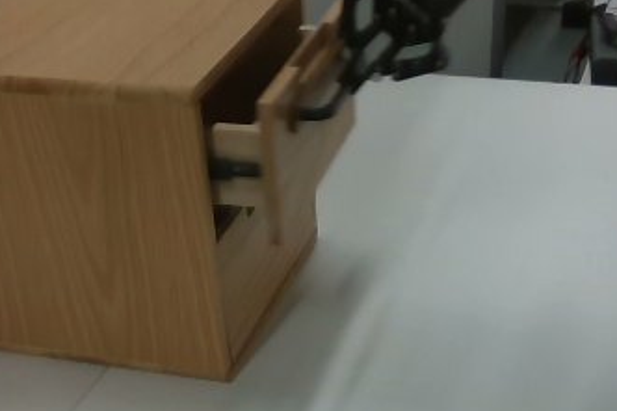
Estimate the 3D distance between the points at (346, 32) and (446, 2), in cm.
11.4
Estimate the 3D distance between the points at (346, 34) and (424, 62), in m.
0.084
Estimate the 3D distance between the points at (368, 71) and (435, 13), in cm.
10.4
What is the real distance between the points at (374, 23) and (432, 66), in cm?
7.3
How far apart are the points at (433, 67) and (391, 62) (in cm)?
4.4
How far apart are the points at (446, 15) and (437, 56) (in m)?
0.050
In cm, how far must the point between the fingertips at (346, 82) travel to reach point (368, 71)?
3.5
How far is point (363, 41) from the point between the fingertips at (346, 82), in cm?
5.8
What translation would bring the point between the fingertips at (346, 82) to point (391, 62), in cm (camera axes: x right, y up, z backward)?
4.3, 1.0, 4.2
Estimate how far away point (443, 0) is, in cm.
108.3
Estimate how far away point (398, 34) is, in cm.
113.9
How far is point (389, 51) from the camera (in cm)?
114.7
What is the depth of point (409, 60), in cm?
117.3
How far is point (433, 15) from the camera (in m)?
1.096
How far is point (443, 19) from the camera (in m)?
1.106
